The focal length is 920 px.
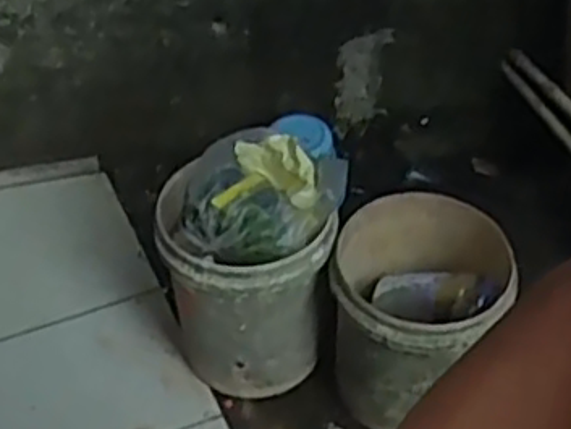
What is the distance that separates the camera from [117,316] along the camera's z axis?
6.438ft

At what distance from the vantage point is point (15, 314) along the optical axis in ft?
7.596

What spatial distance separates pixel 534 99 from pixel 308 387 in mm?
1065

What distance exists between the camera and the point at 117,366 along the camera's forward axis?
190.5 centimetres

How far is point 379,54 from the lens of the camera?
8.018ft

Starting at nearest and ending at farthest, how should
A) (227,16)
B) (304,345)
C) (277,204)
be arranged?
(277,204)
(304,345)
(227,16)

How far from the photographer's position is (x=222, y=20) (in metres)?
2.213

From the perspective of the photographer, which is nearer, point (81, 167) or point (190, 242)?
point (190, 242)

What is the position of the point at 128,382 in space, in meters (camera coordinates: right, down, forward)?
(-0.312, 0.336, 1.875)

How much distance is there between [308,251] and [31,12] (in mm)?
880

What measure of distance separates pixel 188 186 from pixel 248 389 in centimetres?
50.0

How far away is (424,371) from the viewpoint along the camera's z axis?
5.367 feet

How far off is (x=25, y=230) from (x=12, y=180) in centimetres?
12.8

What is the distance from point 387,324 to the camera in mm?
1550

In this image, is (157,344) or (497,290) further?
(157,344)

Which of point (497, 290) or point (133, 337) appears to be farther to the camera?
point (133, 337)

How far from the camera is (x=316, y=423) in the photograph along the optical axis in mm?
1878

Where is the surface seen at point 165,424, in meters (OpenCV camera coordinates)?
(-0.233, 0.411, 1.836)

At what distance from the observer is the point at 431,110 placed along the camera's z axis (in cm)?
258.1

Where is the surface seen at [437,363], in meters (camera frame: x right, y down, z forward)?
(0.265, 0.259, 1.606)

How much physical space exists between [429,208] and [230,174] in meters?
0.392

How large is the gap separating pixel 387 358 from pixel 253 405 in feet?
1.114

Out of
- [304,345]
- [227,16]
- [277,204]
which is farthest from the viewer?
[227,16]
